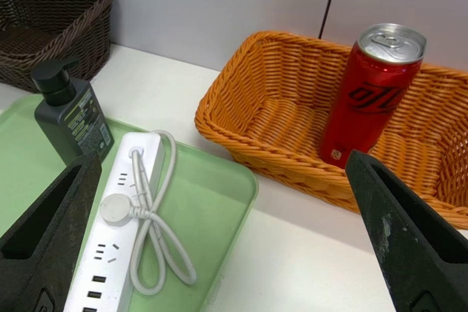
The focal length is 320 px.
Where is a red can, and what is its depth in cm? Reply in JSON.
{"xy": [387, 51], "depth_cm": 26.0}
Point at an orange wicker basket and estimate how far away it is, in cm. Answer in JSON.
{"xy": [442, 147], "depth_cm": 37.6}
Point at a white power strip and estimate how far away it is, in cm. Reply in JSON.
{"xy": [98, 301], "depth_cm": 28.3}
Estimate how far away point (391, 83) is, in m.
0.266
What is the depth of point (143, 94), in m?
0.489
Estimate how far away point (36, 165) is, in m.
0.418
